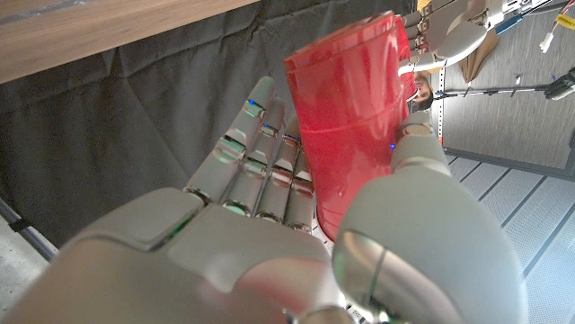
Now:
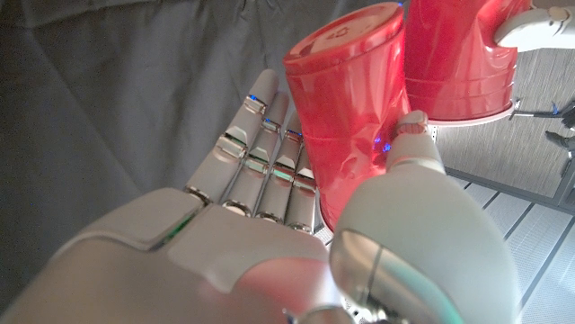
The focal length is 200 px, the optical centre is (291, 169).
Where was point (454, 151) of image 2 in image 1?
[461, 133]
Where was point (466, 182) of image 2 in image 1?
[476, 162]
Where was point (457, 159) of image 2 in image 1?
[465, 140]
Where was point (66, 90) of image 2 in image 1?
[144, 112]
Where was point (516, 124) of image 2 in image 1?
[519, 100]
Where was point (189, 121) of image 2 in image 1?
[218, 125]
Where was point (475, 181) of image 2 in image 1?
[485, 160]
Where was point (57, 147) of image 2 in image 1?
[139, 150]
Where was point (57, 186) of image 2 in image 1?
[139, 176]
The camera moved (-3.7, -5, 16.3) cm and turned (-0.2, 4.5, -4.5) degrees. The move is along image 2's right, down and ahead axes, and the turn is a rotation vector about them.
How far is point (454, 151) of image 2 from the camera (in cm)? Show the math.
Match in image 1: (461, 133)
Lens distortion: small
Without the rotation = (461, 133) rotated by (0.2, -4.5, 4.5) degrees = (438, 147)
Disparity in x = 438 - 454 = -16 px
Pixels from centre = 438 - 291 = 147 px
Depth = (focal length * move right - pixels from centre * move ahead) / disparity = (200 * (-3.7) - 147 * 16.3) / (-16) = (-740 - 2396.1) / (-16) = -3136.1 / (-16) = 196.0 cm
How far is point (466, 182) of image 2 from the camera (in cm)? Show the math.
Match in image 1: (476, 162)
Lens distortion: small
Without the rotation = (476, 162) rotated by (0.2, -4.5, 4.5) degrees = (449, 175)
Disparity in x = 449 - 466 = -17 px
Pixels from centre = 449 - 291 = 158 px
Depth = (focal length * move right - pixels from centre * move ahead) / disparity = (200 * (-3.7) - 158 * 16.3) / (-17) = (-740 - 2575.4) / (-17) = -3315.4 / (-17) = 195.0 cm
